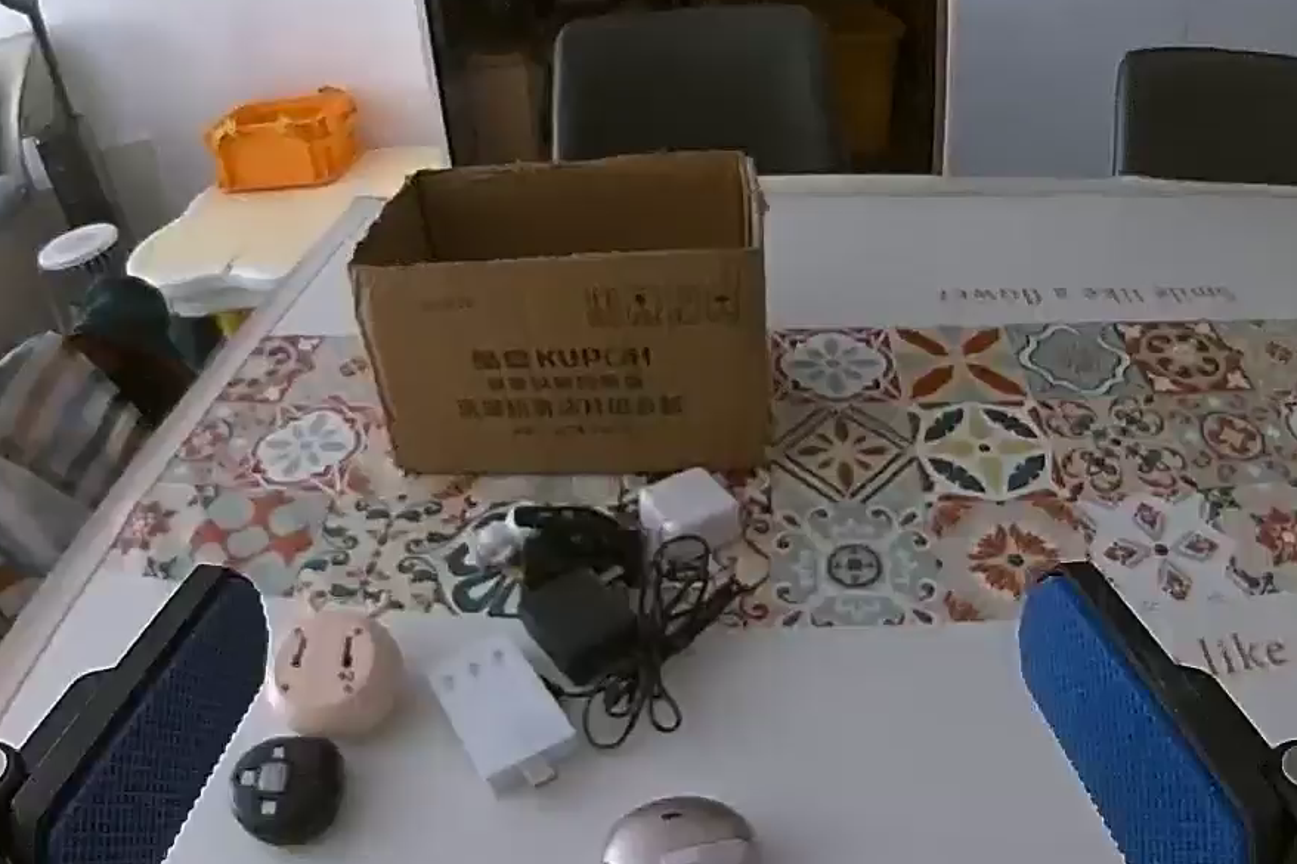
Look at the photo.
Which is closest to the camera between the patterned tile runner and the orange crate @ [305, 139]?
=> the patterned tile runner
i need the depth for the cardboard box @ [551, 318]
A rough figure will do. Don't use digits.
=> four hundred eighty-four millimetres
The cardboard box @ [551, 318] width? A rough figure will do. Don't use digits.
=> two hundred twenty-four millimetres
